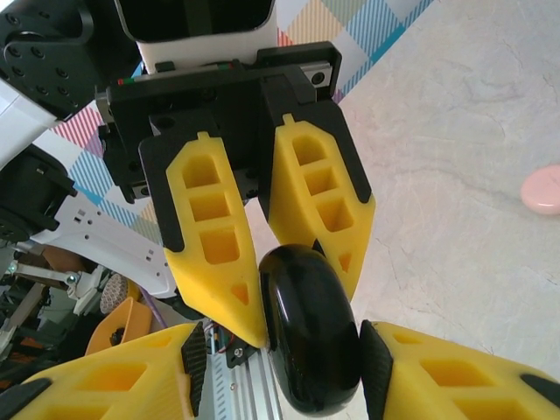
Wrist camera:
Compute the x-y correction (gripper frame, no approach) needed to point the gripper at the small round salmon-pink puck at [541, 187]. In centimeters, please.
Move 24.4 centimeters to the right and 4.8 centimeters down.
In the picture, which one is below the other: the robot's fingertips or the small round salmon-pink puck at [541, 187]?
In the picture, the robot's fingertips are below the small round salmon-pink puck at [541, 187].
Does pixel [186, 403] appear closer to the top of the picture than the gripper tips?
No.
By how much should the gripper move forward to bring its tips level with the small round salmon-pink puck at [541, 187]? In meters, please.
0.228 meters from the fingertips.
